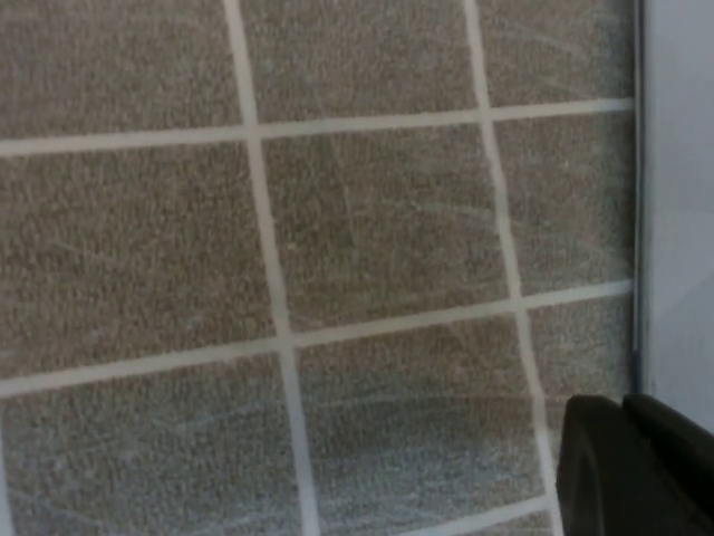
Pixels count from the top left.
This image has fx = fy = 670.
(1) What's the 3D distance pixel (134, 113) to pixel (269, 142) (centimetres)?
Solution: 2.7 cm
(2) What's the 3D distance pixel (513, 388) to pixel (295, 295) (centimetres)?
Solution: 5.6 cm
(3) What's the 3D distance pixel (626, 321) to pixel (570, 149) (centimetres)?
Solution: 4.5 cm
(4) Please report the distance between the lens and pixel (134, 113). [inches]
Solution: 5.3 in
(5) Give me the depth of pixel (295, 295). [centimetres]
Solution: 14.2 cm
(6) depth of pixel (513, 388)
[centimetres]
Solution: 15.7 cm
